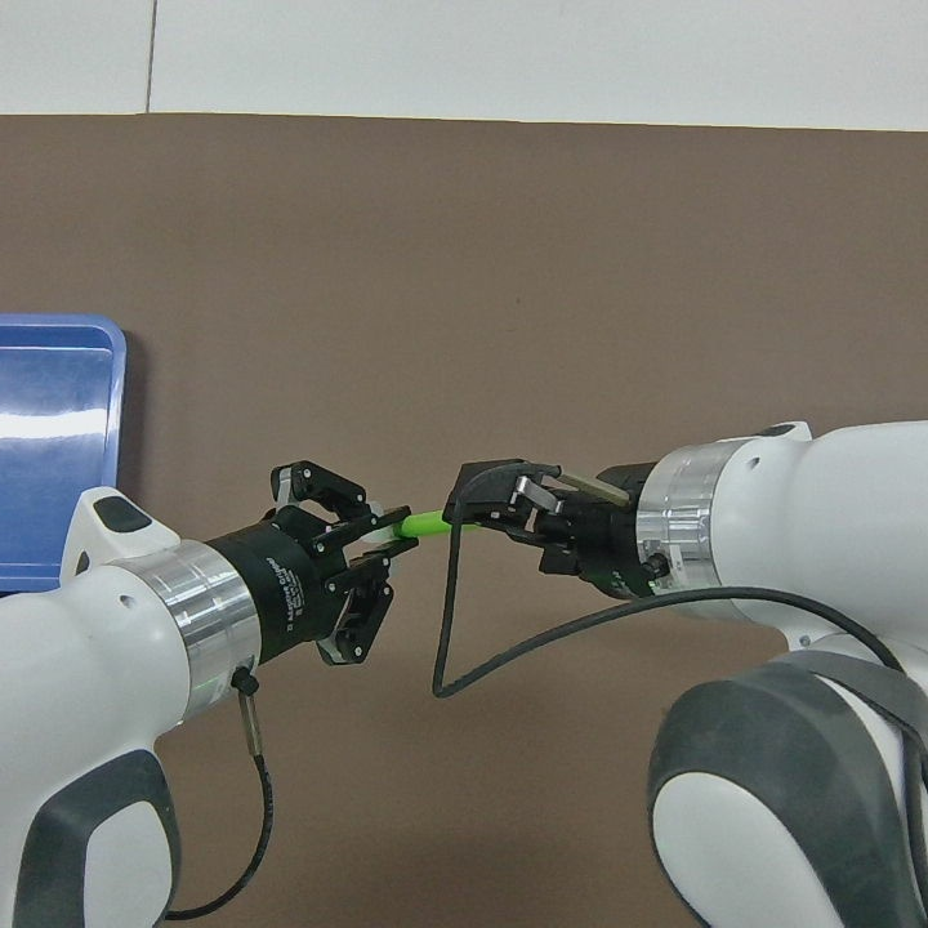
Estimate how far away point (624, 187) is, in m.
0.930
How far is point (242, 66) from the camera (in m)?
0.940
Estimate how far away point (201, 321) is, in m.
0.895
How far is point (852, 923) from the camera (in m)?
0.277
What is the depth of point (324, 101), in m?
0.930
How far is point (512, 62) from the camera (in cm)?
94.3
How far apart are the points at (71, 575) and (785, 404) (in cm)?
66.9
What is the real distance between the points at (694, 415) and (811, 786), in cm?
63.2
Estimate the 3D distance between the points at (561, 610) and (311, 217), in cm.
48.0
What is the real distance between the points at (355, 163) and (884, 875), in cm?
83.9
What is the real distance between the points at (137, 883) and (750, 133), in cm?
87.2
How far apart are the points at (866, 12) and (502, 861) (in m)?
0.960
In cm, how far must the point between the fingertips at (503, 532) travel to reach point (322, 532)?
12.0
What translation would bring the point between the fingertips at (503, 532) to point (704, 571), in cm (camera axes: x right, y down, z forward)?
9.4, 0.2, -19.3
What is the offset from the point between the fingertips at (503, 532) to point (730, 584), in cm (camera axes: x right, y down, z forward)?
10.5, 0.8, -19.5
